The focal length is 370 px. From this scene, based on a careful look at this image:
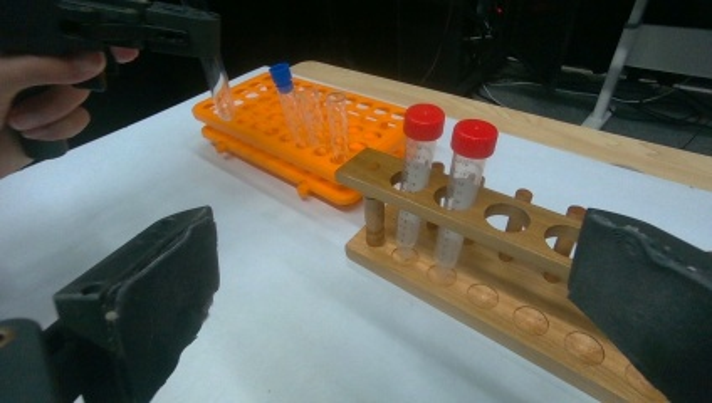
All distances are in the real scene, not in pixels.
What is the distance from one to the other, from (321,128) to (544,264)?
20.5 cm

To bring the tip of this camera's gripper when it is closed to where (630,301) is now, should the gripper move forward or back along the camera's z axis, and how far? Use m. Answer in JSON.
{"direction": "back", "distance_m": 0.041}

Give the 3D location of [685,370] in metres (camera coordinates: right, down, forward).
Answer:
(0.057, 0.029, 0.063)

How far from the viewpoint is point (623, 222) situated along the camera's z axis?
7.4cm

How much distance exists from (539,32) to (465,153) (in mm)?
1789

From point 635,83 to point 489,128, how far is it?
2.107 metres

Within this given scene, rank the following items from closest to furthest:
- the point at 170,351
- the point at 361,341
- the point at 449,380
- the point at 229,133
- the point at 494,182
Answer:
the point at 170,351, the point at 449,380, the point at 361,341, the point at 494,182, the point at 229,133

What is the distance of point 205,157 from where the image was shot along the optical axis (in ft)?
1.402

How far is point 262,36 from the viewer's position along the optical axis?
139.9cm

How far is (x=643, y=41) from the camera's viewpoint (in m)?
1.314

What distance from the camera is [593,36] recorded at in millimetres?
1821

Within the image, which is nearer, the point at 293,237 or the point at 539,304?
the point at 539,304

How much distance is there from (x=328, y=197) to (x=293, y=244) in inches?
2.04

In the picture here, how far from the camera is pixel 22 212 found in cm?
37.5

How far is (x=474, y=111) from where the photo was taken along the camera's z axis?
49.1 cm

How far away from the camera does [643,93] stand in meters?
1.669

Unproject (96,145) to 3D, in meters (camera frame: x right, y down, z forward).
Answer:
(-0.338, -0.073, 0.473)

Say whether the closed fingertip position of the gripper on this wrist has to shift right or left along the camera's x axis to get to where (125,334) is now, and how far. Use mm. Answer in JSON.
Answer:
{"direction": "left", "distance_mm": 45}

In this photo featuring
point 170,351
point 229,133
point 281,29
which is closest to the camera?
point 170,351

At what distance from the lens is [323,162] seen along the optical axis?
31.1 cm

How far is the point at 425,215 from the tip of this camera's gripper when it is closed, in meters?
0.096

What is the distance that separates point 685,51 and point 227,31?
1593 millimetres

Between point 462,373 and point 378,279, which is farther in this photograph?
point 378,279

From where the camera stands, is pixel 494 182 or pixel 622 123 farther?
pixel 622 123

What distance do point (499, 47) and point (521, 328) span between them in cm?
200.2

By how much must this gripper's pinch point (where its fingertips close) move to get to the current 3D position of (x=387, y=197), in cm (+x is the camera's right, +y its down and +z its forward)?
(1.0, -0.9, 10.4)

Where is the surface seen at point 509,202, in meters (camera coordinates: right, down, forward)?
(0.084, 0.001, 0.198)
